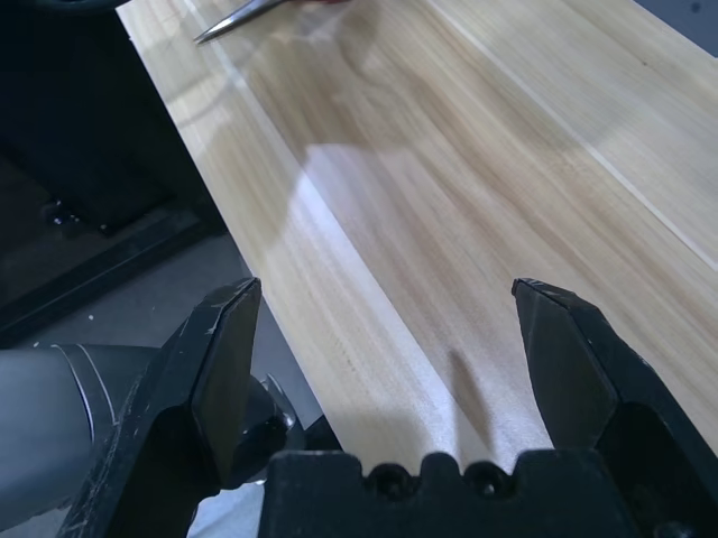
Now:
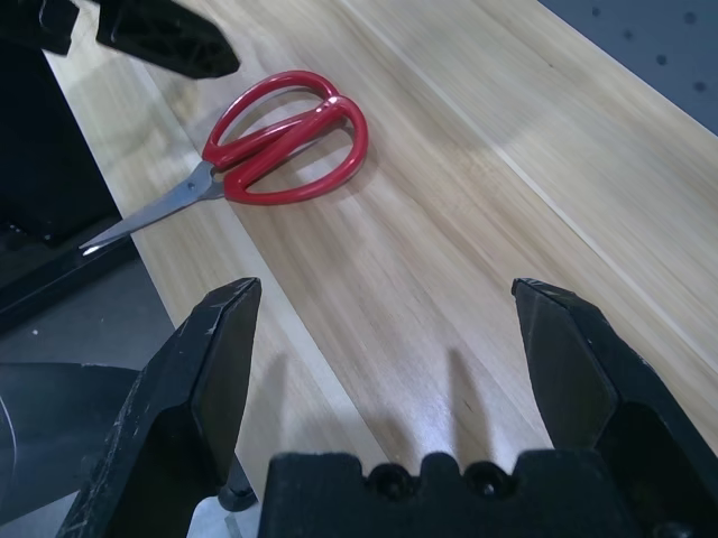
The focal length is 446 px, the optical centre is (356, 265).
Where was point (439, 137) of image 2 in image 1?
[530, 136]
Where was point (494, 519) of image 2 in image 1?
on the gripper
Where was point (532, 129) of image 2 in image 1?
[625, 129]
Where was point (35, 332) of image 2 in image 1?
[91, 317]
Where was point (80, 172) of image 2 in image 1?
[136, 164]
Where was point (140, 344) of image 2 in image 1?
hidden
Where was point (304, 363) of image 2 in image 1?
[406, 355]
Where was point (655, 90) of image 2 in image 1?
out of view
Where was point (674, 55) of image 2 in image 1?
out of view
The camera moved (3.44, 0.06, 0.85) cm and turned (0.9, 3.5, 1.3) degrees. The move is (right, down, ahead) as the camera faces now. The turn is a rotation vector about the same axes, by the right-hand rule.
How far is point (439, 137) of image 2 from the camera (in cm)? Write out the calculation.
In image 1: (530, 136)
Lens distortion: small
Corrected for the turn = (530, 136) rotated by (-0.9, -3.5, -1.3) degrees = (496, 143)
Disparity in x = 496 - 439 = 57 px
Pixels from centre = 496 - 356 = 140 px
Depth = (focal length * move right - pixels from centre * move ahead) / disparity = (446 * 3.44 - 140 * 0.85) / 57 = (1534.24 - 119) / 57 = 1415.24 / 57 = 24.8 cm
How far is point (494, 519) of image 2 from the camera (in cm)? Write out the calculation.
In image 1: it moves with the camera, so can't triangulate
Depth ~ 5.3 cm
